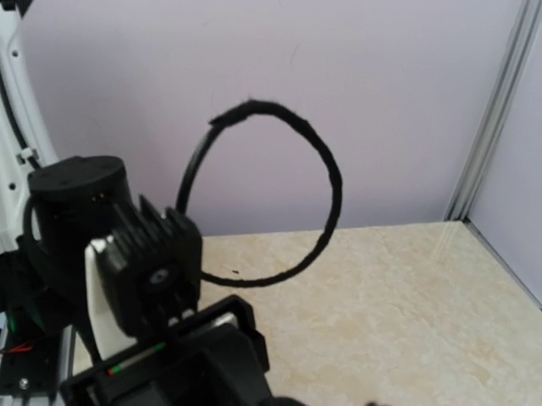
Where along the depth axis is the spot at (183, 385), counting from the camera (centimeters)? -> 17.9 centimeters
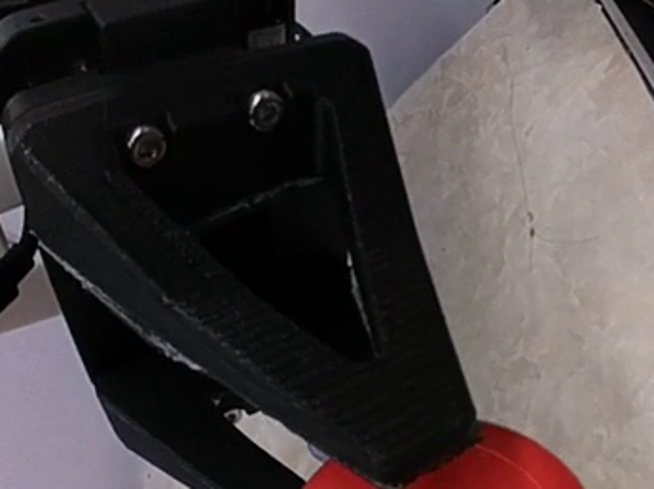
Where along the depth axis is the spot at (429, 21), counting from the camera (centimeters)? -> 63.2 centimeters
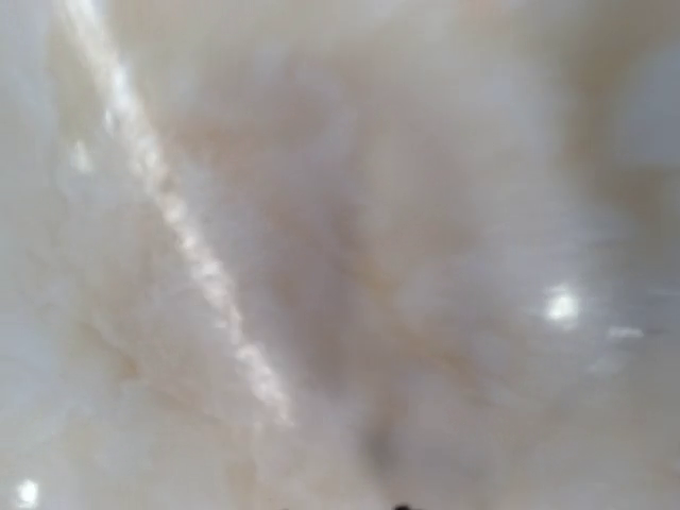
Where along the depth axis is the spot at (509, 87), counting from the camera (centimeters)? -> 9.9 centimeters
